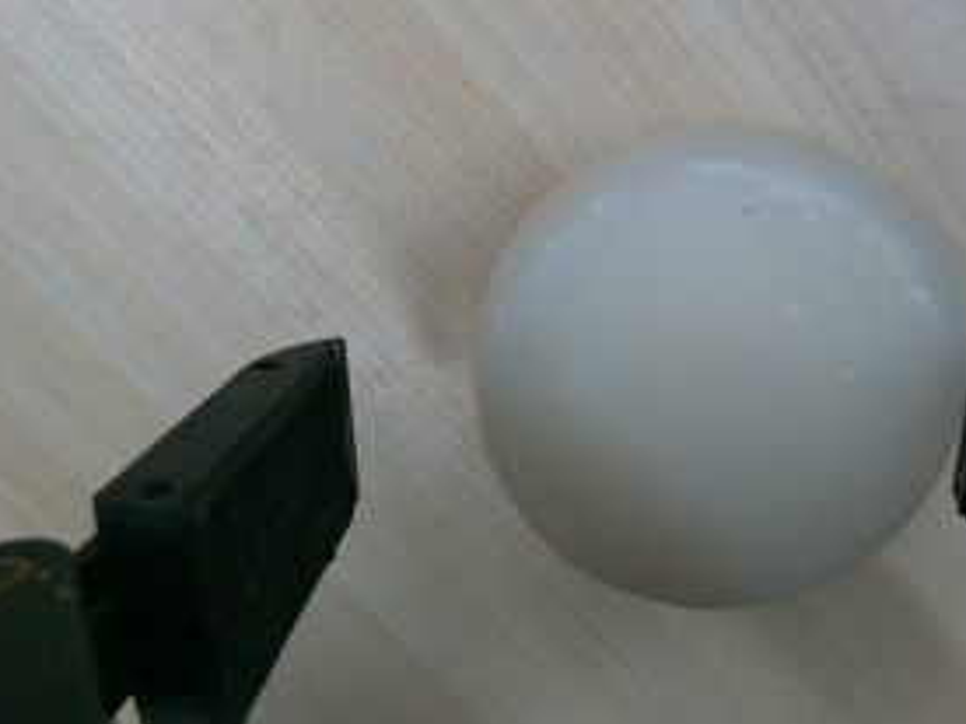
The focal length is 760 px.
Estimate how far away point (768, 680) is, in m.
0.148
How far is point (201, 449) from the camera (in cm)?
7.0
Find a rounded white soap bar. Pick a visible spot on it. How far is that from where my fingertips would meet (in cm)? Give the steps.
Where the fingertips would meet: at (646, 376), depth ≈ 11.2 cm
Rounded white soap bar: at (726, 362), depth ≈ 9.6 cm
Ahead = object depth - fingertip depth = 9.6 - 11.2 = -1.6 cm
Right of the fingertips ≈ 0.9 cm
Down from the fingertips ≈ -0.3 cm
Straight-line distance = sqrt(ahead^2 + right^2 + down^2) = sqrt((-1.6)^2 + 0.9^2 + (-0.3)^2) = 1.9 cm
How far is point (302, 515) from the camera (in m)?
0.082
